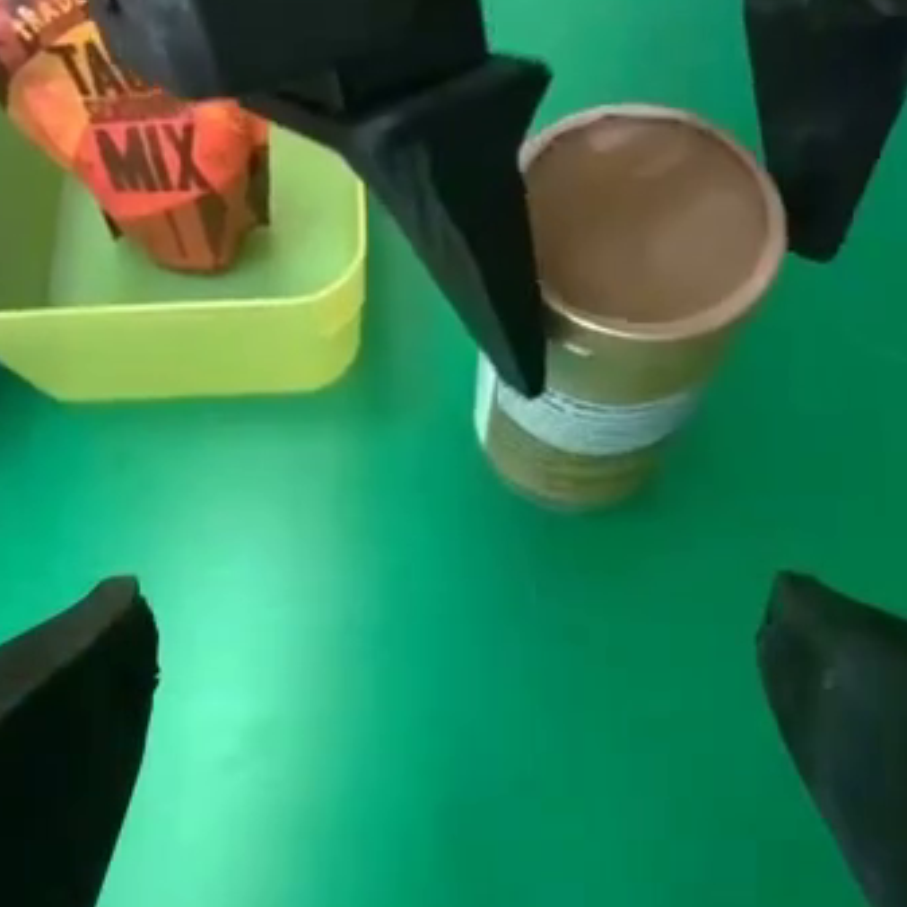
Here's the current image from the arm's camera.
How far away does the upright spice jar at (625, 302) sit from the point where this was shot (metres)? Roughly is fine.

0.17 metres

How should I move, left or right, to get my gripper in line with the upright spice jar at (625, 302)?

right

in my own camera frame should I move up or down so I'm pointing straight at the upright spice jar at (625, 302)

up

